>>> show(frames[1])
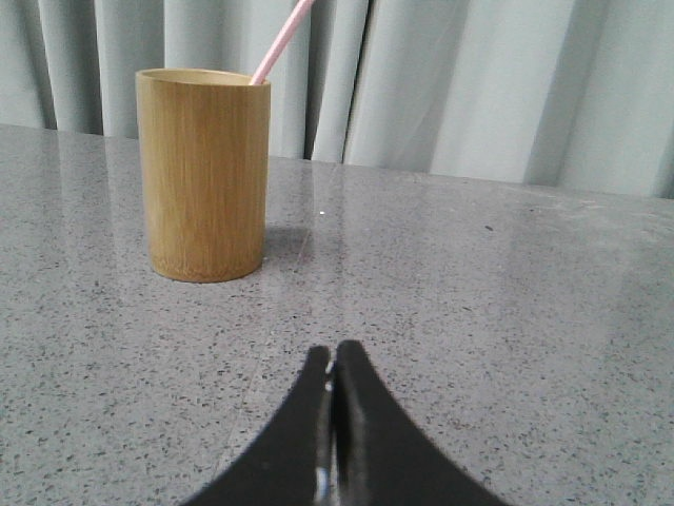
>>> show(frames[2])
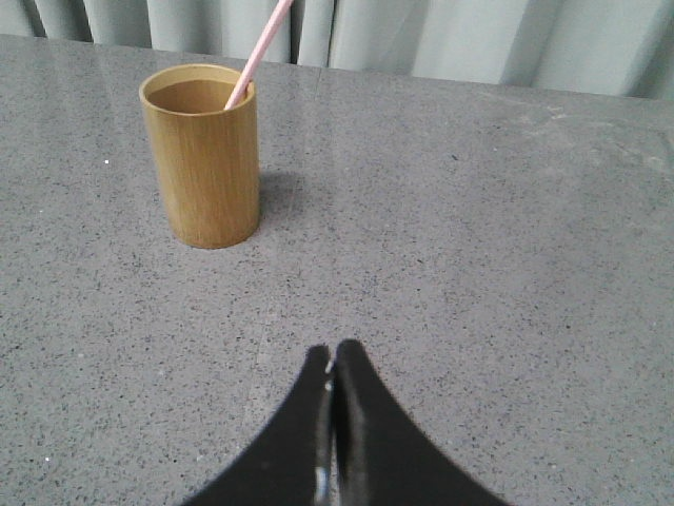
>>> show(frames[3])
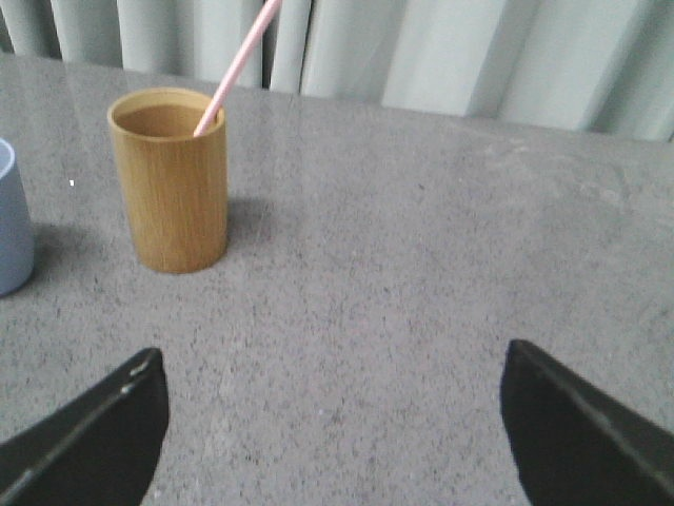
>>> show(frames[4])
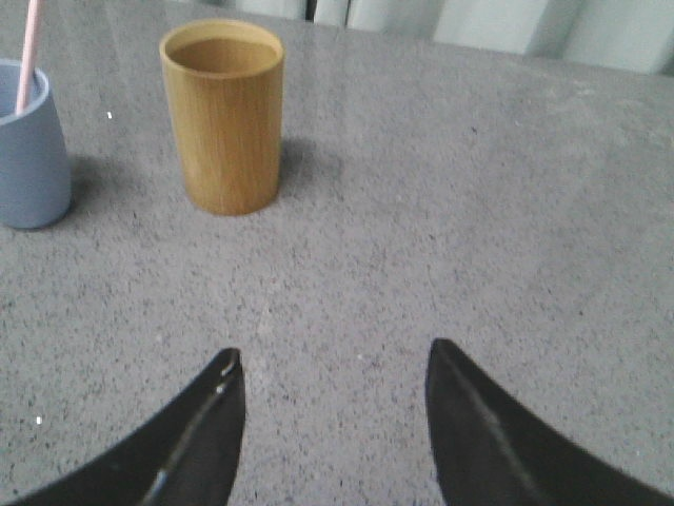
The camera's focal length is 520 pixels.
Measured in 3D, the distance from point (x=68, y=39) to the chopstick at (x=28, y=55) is 295 mm.
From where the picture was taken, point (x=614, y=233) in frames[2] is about 493 mm away.
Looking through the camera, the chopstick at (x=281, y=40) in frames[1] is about 343 mm away.
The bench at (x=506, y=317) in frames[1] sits 338 mm from the camera.
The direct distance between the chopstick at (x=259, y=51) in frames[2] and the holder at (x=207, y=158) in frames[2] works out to 89 mm.
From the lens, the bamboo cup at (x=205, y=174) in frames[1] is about 313 mm away.
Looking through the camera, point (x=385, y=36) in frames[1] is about 621 mm away.
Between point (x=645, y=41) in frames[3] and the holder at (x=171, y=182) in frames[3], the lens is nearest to the holder at (x=171, y=182) in frames[3].
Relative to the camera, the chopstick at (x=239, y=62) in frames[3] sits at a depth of 384 mm.
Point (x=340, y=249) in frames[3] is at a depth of 487 mm.
